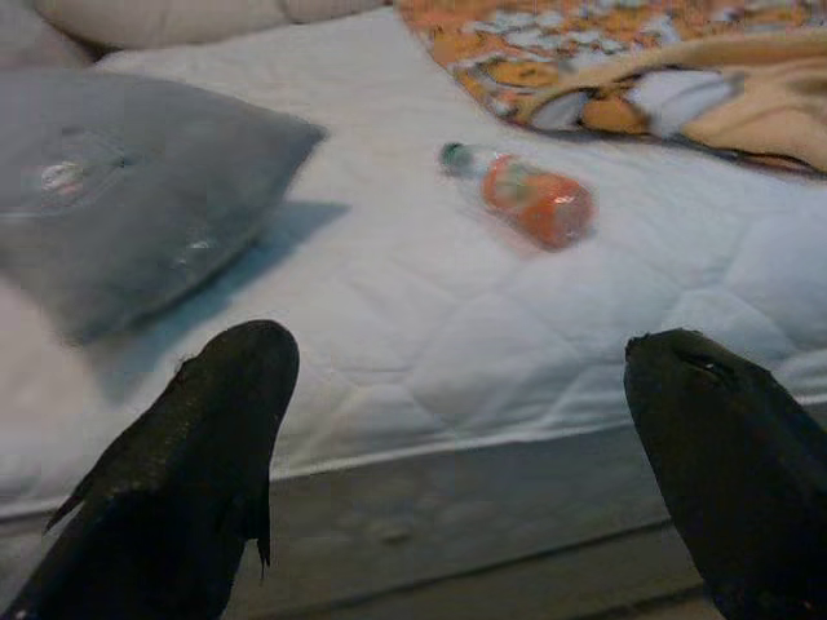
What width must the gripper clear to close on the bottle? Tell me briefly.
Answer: Roughly 5.7 cm.
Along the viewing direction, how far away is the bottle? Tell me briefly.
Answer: 47.7 cm, roughly.
